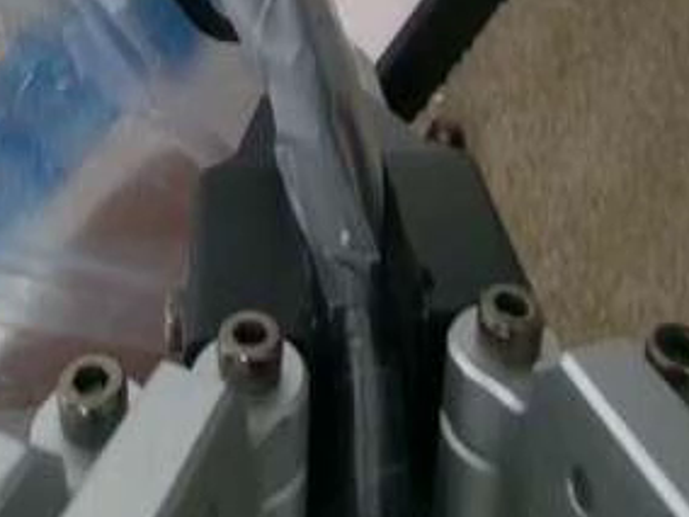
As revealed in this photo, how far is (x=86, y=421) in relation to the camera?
80mm

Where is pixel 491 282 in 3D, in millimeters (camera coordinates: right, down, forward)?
(17, 2, 98)

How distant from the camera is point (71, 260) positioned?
0.20 m

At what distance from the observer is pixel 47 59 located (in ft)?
0.59

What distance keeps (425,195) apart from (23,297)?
14.1 cm

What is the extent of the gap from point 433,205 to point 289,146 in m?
0.02

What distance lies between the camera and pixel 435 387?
98 millimetres

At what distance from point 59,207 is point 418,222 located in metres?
0.13

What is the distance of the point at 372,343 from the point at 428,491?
15mm

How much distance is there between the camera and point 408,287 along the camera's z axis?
0.327ft

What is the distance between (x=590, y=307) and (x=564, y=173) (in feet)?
0.21

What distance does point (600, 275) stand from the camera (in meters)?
0.46

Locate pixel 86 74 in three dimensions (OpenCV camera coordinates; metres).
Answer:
(-0.061, -0.032, 0.178)

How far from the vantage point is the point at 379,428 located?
0.10 m

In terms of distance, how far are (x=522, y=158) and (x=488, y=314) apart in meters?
0.43

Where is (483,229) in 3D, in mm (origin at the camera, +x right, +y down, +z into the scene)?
(18, -3, 105)

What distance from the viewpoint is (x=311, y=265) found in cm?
10.3

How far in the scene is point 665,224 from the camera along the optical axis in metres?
0.45
